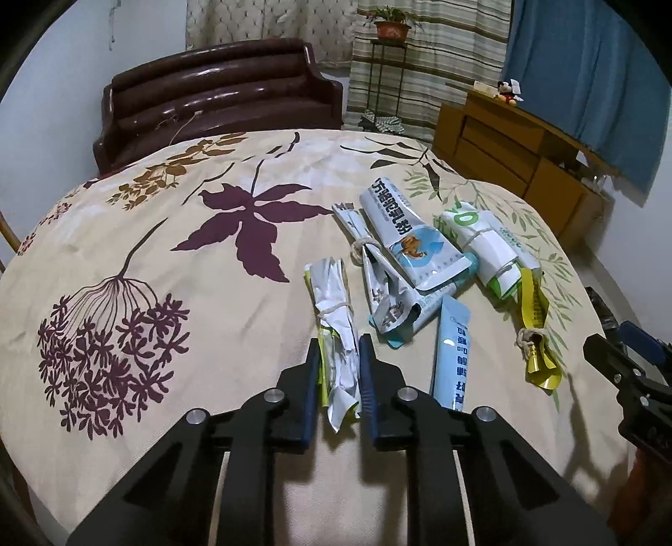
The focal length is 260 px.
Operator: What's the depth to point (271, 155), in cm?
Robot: I'd say 30.0 centimetres.
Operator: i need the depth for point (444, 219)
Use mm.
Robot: 190 millimetres from the camera.
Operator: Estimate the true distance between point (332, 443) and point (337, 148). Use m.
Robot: 0.364 metres or so.
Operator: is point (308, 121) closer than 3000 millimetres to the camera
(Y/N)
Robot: Y
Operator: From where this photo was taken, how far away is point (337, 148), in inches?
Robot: It's roughly 13.6 inches from the lens.
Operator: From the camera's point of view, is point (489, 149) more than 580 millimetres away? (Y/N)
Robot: Y
